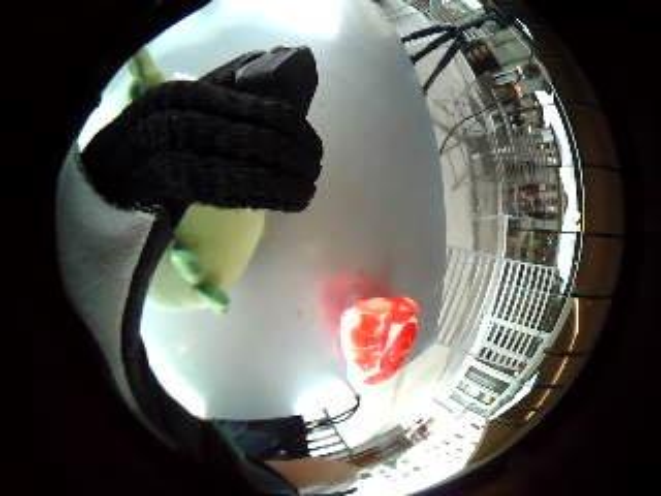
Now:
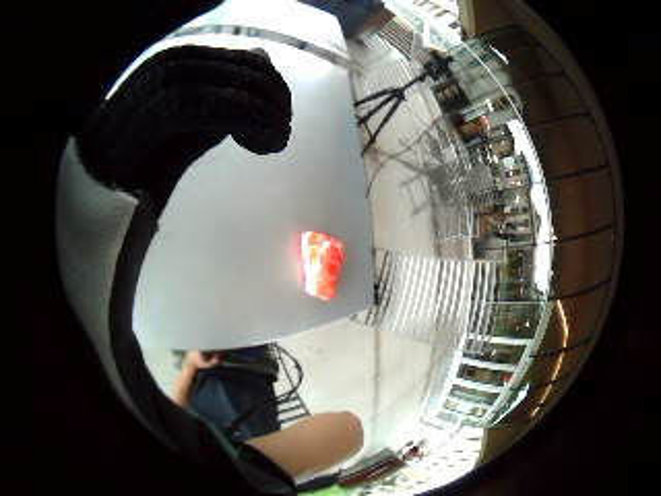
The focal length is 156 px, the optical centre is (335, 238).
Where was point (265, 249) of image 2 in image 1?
[261, 330]
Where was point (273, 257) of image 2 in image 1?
[282, 341]
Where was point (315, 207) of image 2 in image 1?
[366, 214]
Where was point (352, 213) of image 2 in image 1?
[429, 216]
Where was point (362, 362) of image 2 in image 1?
hidden
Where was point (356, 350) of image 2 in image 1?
hidden
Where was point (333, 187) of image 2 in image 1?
[399, 161]
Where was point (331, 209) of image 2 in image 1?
[398, 213]
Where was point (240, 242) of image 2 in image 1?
[206, 325]
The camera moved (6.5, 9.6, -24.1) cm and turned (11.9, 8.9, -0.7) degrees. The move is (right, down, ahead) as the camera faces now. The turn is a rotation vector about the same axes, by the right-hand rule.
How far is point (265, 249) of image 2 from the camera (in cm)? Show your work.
Match in image 1: (261, 330)
Lens distortion: too large to triangulate
Depth ≈ 34.3 cm
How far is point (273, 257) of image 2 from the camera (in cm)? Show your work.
Match in image 1: (282, 341)
Lens distortion: too large to triangulate
Depth ≈ 35.2 cm
